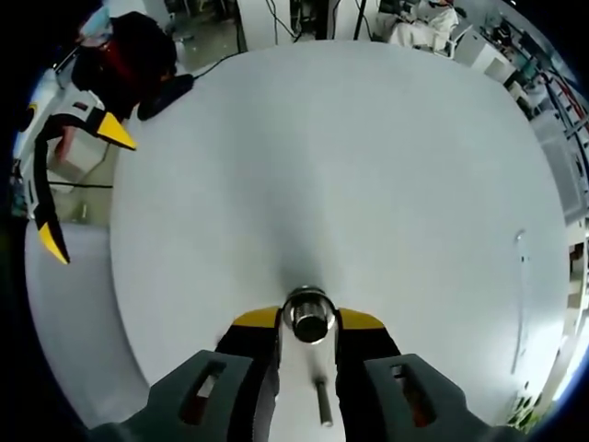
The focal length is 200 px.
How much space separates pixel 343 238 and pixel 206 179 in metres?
0.15

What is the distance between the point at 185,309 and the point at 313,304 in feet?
0.43

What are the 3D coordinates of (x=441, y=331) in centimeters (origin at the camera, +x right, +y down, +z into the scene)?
(14.9, 11.1, 14.5)

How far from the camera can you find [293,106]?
19.8cm

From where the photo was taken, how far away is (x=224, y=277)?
0.16 metres

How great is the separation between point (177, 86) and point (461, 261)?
449 millimetres

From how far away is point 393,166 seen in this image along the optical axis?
0.594ft

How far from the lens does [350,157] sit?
18.3 centimetres

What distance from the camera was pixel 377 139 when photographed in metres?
0.19

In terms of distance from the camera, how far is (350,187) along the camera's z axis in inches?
6.96

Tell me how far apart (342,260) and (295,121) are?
0.15 meters

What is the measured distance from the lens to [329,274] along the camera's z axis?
0.16 m

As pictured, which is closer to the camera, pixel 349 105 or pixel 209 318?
pixel 209 318

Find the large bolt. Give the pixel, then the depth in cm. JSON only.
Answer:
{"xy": [310, 316], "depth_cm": 9.4}

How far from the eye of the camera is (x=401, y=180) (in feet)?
0.58

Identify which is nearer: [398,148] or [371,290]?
[371,290]

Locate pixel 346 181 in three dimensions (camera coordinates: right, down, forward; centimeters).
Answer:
(4.3, -4.2, 17.8)
